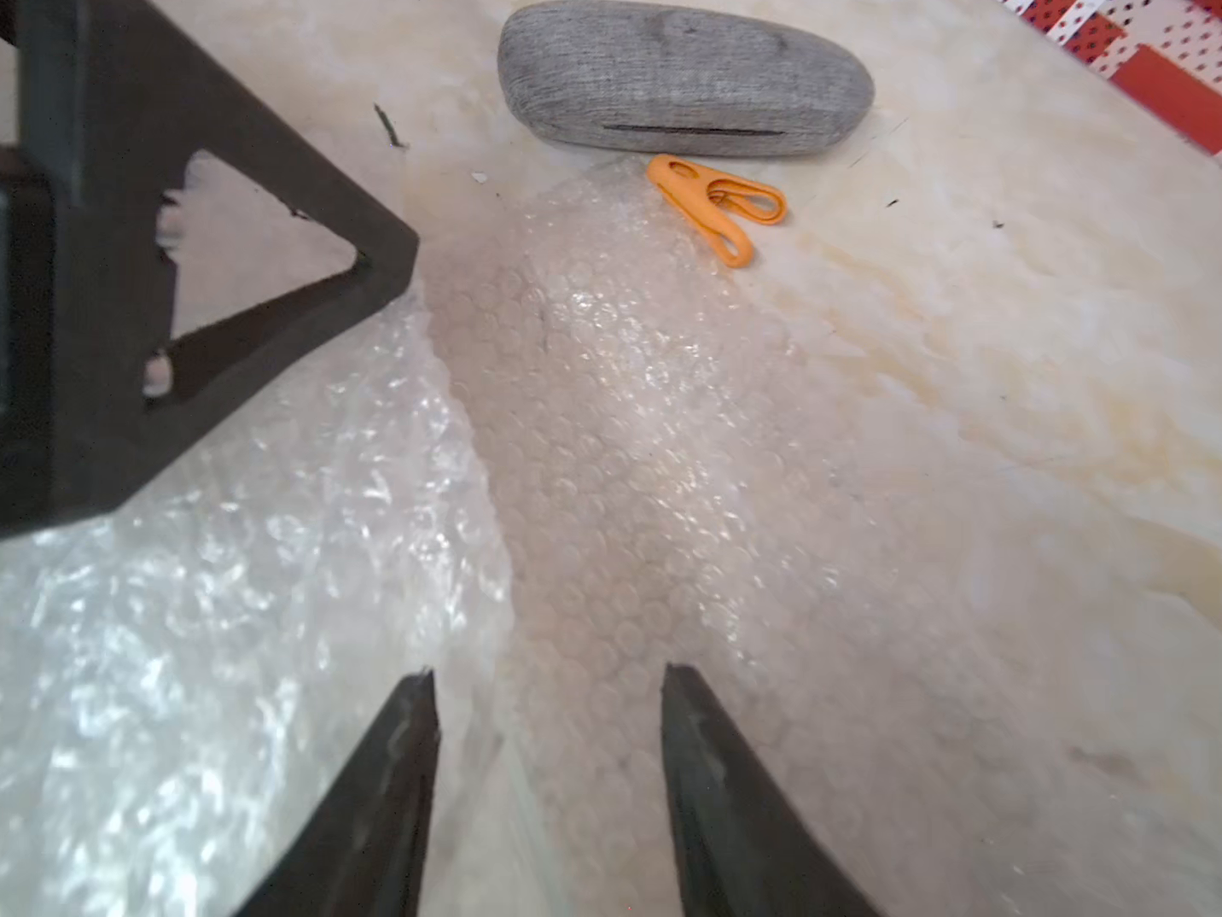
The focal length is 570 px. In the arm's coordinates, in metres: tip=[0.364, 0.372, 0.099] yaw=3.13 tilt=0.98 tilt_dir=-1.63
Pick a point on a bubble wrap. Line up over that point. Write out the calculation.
Bubble wrap: at (664, 438)
Going straight down, the gripper lands at: (520, 730)
Gap right in the picture ≈ 0.049 m
Gap up in the picture ≈ 0.088 m
Picture right, in the arm's axes = (cos(yaw), sin(yaw)) = (cos(3.13), sin(3.13)) = (-1.000, 0.012)
Picture up, in the arm's axes = (-sin(yaw), cos(yaw)) = (-0.012, -1.000)
Move = gap right * picture right + gap up * picture up = 0.049 * (-1.000, 0.012) + 0.088 * (-0.012, -1.000) = (-0.050, -0.087) m
New position = tip + move = (0.364, 0.372) + (-0.050, -0.087) = (0.314, 0.285) m
Distance to move = sqrt((-0.050)^2 + (-0.087)^2) = 0.100 m
Lined up to begin with (within 0.02 m)? 0.100 >= 0.02, so no
